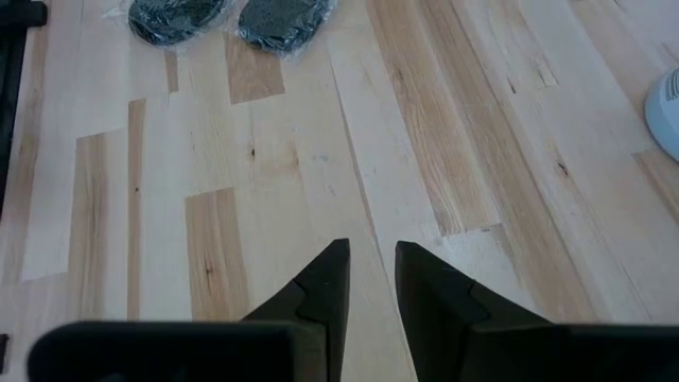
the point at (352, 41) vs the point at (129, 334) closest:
the point at (129, 334)
